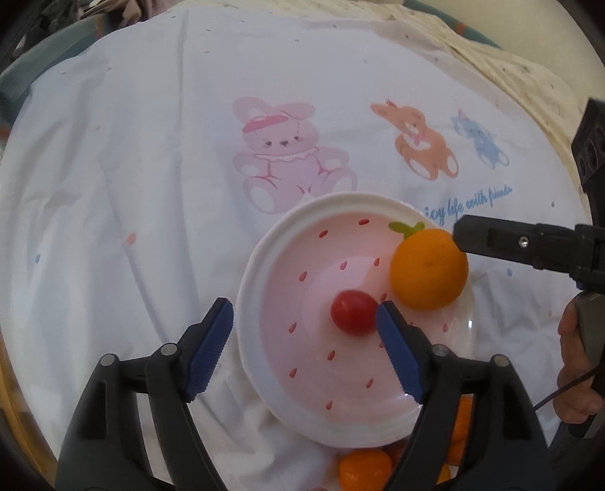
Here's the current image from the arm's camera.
[request] The cloth at x=151, y=170: more than 40 cm from the lens or not? Yes or no?
[reply] No.
[request] distance camera the red cherry tomato at x=354, y=312
No need to be exact.
[reply] 15 cm.
[request] How far away does the pink strawberry-pattern plate at x=265, y=302 sit from the point where this was shot? No need to be exact.
[reply] 15 cm.
[request] what depth is the orange at x=429, y=270 at
No need to be exact.
[reply] 14 cm.
[request] From the camera, how far is point x=309, y=349? No need to be exact.
[reply] 15 cm.
